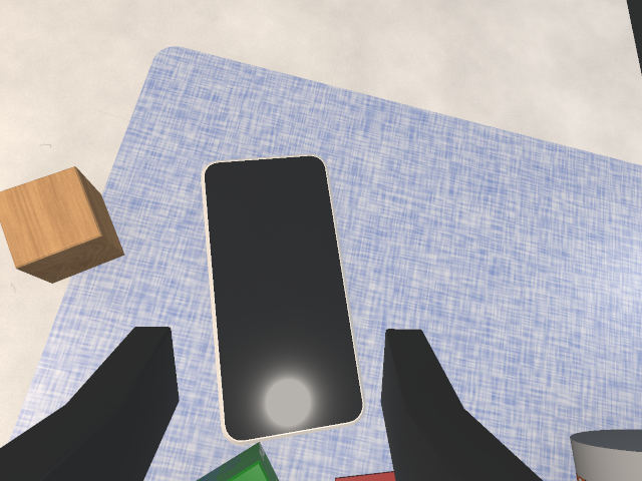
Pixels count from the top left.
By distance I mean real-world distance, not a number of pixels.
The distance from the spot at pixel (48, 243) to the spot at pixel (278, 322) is 4.1 in.
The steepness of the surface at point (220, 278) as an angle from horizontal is 0°.
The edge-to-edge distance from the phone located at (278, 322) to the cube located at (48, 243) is 1.6 in.
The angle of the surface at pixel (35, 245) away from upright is 90°.
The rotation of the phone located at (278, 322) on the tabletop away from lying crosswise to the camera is 82°.
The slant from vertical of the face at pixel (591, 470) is 0°.
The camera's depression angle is 72°.
